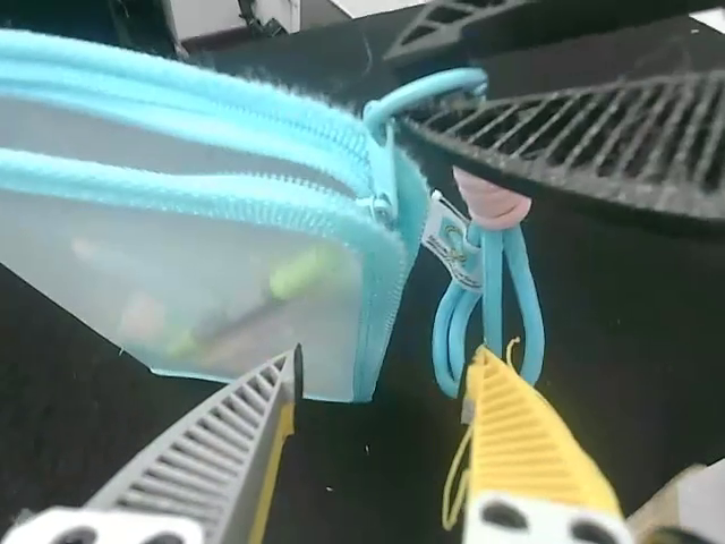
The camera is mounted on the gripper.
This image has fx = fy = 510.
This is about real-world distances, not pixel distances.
Query: How far do you reckon the point at x=418, y=292 is from the point at x=580, y=265?
Result: Approximately 119mm.
Query: Give the depth of the point at x=449, y=470 relative to the camera.
Result: Roughly 269mm.
Query: Would you say the point at x=580, y=265 lies more than 630mm from where the camera is?
Result: no
Query: Estimate how far the point at x=150, y=502 lies from the point at x=706, y=353 in the physical scene.
Result: About 345mm apart.
Query: What depth would a depth sensor at the camera report for the point at x=150, y=502?
Result: I'd estimate 80mm.
Query: Next, the distance between the point at x=449, y=470 and the point at x=679, y=389.
Result: ~148mm
Query: Say which is more distant from the camera: the point at x=613, y=477 or the point at x=418, y=292.
Result: That would be the point at x=418, y=292.
Query: Give me the depth of the point at x=706, y=353.
Result: 317mm or so.
